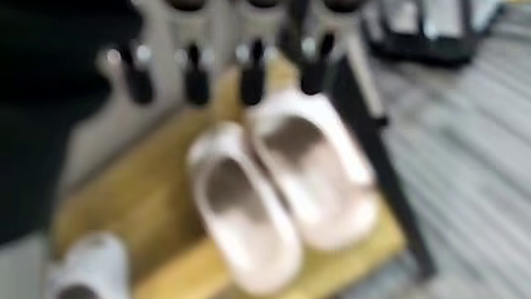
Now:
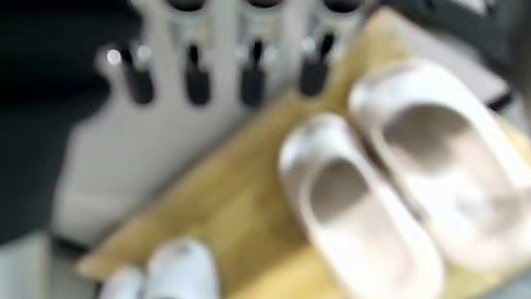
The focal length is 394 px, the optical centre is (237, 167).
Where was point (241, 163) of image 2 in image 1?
[156, 167]
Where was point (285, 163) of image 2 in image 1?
[189, 165]
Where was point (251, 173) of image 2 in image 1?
[165, 177]
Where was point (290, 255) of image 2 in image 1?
[190, 245]
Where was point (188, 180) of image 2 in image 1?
[106, 181]
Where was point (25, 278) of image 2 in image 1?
on the gripper
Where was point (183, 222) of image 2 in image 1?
[100, 222]
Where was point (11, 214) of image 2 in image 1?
on the gripper
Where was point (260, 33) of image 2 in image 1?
moved
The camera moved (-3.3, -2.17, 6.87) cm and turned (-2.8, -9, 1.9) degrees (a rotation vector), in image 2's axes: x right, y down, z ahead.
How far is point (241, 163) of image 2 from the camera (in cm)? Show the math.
In image 1: (156, 167)
Lens distortion: small
With the camera's turn undone = (156, 167) rotated by (2.8, 9, -1.9) degrees = (219, 150)
Disparity in x = 219 − 241 = -22 px
Pixels from centre = 219 − 237 = -18 px
Depth = (focal length × move right − pixels from centre × move ahead) ÷ disparity = (394 × (-3.3) − (-18) × 6.87) ÷ (-22) = (-1300.2 − (-123.66)) ÷ (-22) = -1176.54 ÷ (-22) = 53.5 cm
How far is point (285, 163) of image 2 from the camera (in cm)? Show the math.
In image 1: (189, 165)
Lens distortion: small
With the camera's turn undone = (189, 165) rotated by (2.8, 9, -1.9) degrees = (251, 146)
Disparity in x = 251 − 285 = -34 px
Pixels from centre = 251 − 237 = 14 px
Depth = (focal length × move right − pixels from centre × move ahead) ÷ disparity = (394 × (-3.3) − 14 × 6.87) ÷ (-34) = (-1300.2 − 96.18) ÷ (-34) = -1396.38 ÷ (-34) = 41.1 cm
